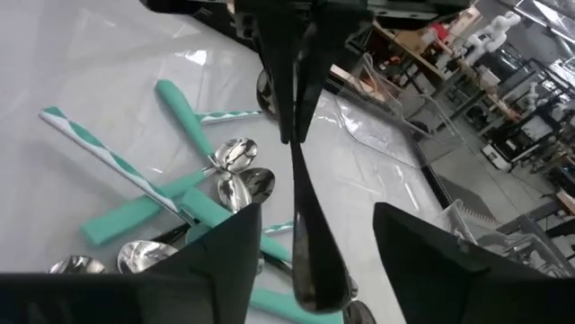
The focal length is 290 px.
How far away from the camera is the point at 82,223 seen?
0.653ft

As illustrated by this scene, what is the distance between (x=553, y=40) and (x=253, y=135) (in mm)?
5505

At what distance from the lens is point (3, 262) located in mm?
164

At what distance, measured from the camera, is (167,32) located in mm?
416

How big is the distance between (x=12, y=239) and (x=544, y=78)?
18.987 ft

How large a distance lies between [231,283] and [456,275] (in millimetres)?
51

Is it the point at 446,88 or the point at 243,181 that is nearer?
the point at 243,181

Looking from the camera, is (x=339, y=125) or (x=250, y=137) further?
(x=339, y=125)

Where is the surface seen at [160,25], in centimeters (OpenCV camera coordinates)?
(-18.6, -19.9, 41.7)

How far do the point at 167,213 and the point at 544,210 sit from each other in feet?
9.651

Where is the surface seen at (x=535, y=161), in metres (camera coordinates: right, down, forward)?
(3.983, -0.025, 4.637)

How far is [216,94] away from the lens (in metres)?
0.389

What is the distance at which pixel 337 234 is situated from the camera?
349 millimetres

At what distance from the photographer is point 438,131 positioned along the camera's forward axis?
2.144 feet

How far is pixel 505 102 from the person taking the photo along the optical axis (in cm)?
455.0

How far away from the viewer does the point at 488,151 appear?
4.915 metres

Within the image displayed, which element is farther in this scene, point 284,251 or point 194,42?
point 194,42

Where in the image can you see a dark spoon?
[304,207]
